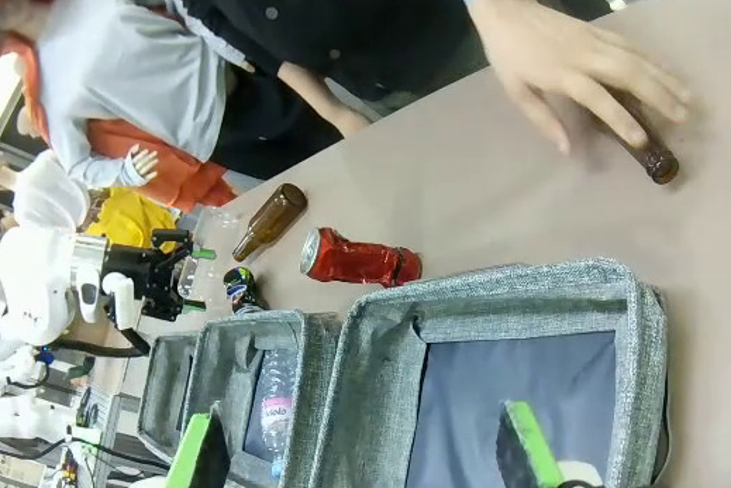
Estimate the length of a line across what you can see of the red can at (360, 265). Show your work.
Physical span ≈ 4.4 cm
Edges: (356, 283), (367, 242)
Apparent span = √((367 - 356)² + (283 - 242)²) = 42 px
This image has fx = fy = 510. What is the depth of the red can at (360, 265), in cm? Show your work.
Depth = focal length × physical span / apparent span = 510 × 4.4 / 42 = 53.4 cm
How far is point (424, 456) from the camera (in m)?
0.456
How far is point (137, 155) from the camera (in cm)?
120.8
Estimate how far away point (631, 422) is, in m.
0.250
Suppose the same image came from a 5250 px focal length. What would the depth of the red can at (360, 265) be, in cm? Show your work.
Depth = focal length × physical span / apparent span = 5250 × 4.4 / 42 = 550.0 cm
